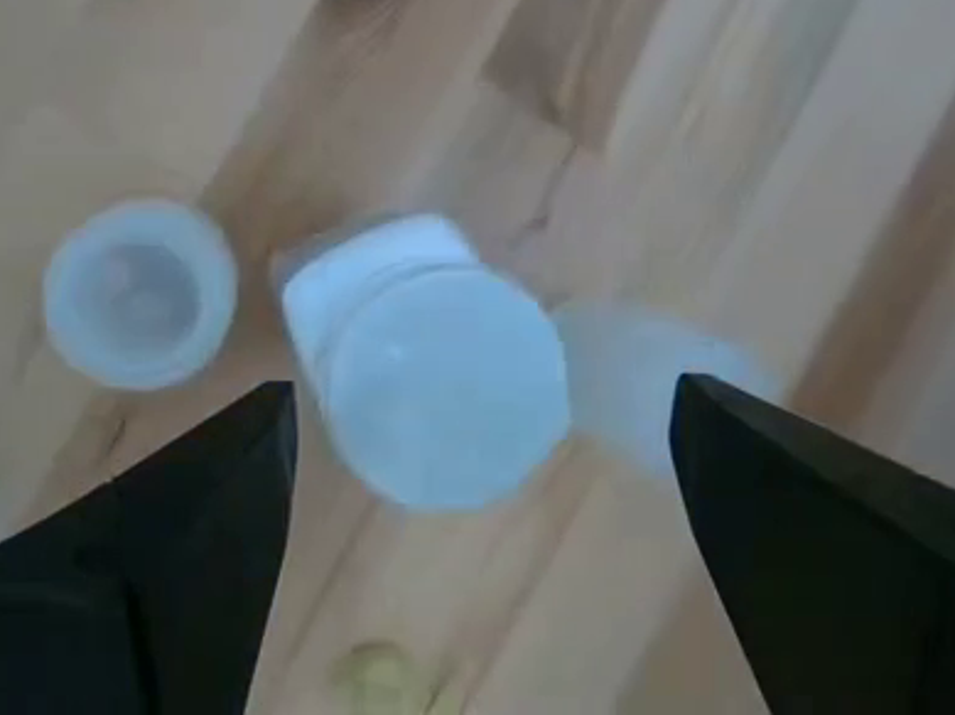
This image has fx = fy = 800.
**Which piece, right or left, would the white labelled bottle at (425, 384) land in if the picture were sliced top to bottom at a point between the pale translucent bottle at (138, 291) and the white labelled bottle at (425, 384)?
(A) right
(B) left**
A

**If someone behind the camera can't find the pale translucent bottle at (138, 291), should I say check to the left or right of the white labelled bottle at (425, 384)?
(A) left
(B) right**
A

